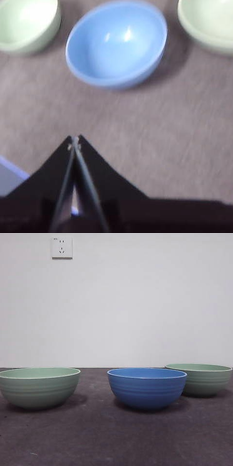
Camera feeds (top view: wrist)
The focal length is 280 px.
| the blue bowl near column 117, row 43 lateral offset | Right by 6.6 centimetres. |
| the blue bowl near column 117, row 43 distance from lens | 43.4 centimetres. |
